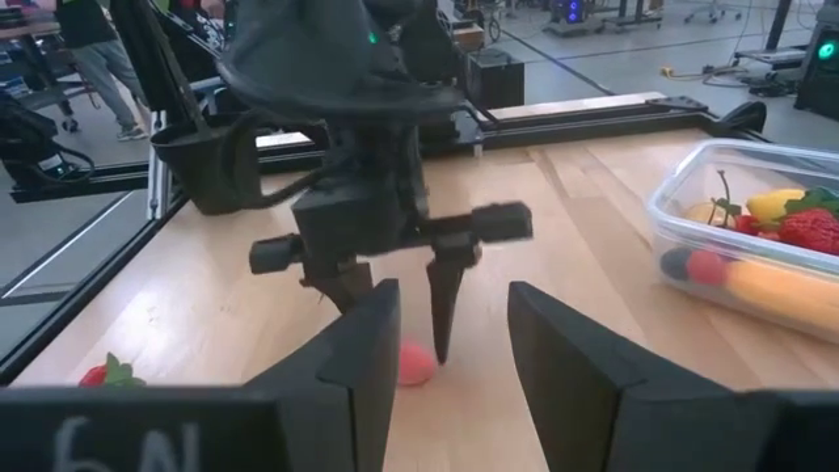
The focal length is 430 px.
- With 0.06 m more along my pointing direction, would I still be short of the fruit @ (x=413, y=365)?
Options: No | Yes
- Yes
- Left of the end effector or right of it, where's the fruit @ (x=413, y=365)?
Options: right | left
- left
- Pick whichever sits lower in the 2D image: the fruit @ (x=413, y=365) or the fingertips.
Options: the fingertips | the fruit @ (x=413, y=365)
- the fruit @ (x=413, y=365)
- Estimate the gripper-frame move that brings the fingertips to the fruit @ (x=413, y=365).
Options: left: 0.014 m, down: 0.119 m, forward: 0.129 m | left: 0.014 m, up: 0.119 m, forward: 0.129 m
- left: 0.014 m, down: 0.119 m, forward: 0.129 m
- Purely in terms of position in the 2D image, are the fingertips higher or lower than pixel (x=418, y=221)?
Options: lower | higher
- lower
